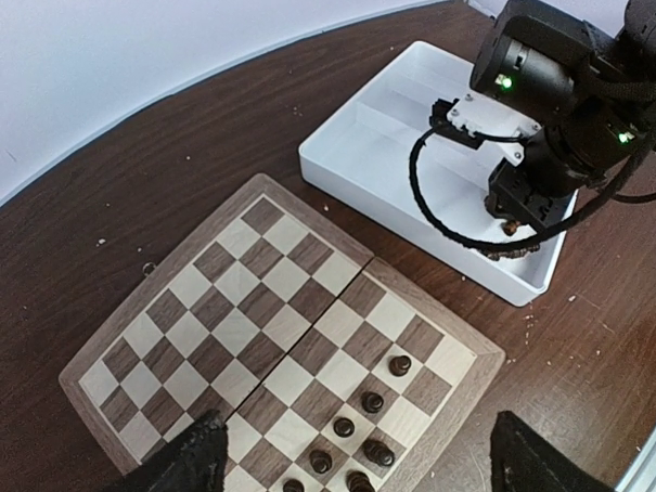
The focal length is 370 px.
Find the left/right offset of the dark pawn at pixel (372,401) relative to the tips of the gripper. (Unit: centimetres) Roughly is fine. 1 right
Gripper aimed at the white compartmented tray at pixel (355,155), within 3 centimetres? yes
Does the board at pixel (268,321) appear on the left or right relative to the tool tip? left
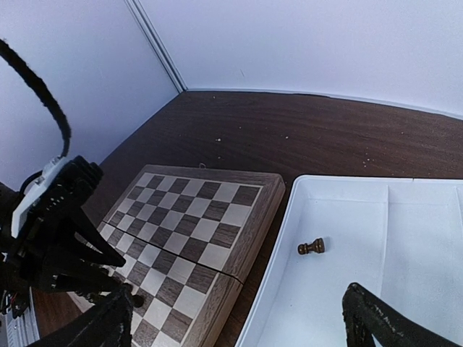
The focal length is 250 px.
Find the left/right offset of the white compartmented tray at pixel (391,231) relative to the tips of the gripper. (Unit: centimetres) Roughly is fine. 16 right
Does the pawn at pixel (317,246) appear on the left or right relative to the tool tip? right
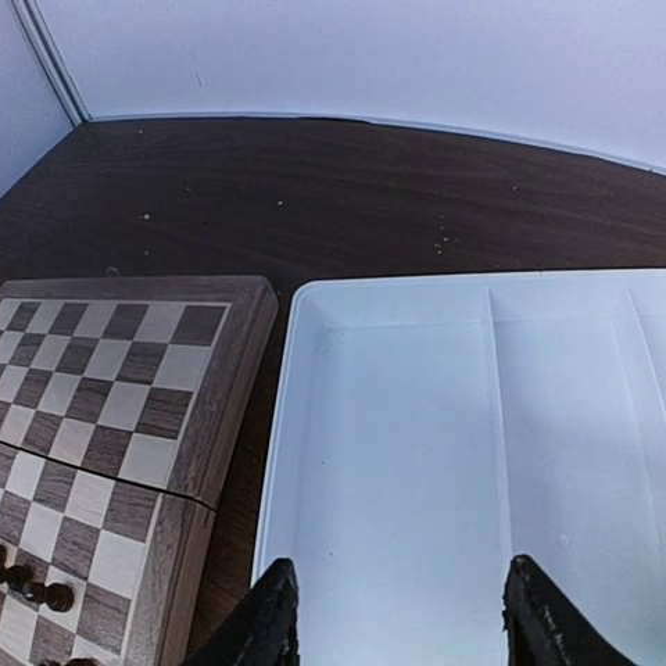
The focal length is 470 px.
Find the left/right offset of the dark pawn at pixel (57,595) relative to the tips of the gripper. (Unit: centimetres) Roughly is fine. 17 left
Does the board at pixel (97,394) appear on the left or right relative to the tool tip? left
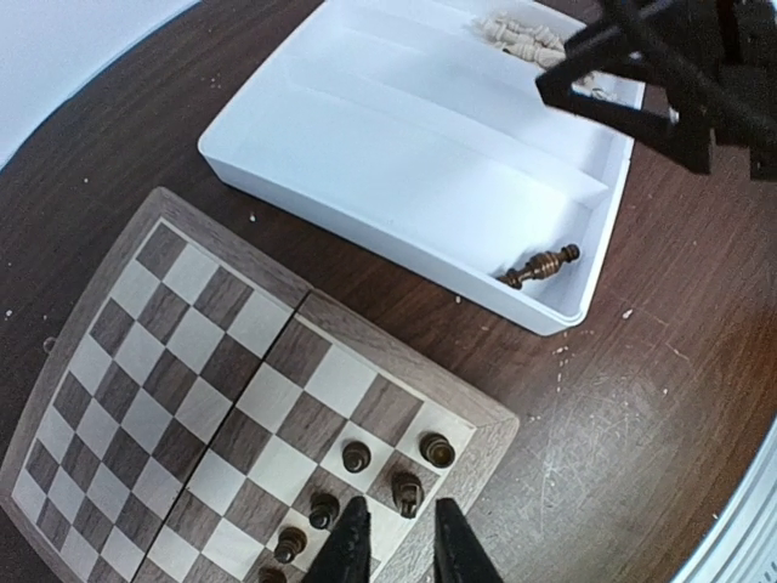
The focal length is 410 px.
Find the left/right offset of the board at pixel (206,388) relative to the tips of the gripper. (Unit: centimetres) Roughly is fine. 11 left
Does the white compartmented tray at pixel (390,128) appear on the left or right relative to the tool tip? left
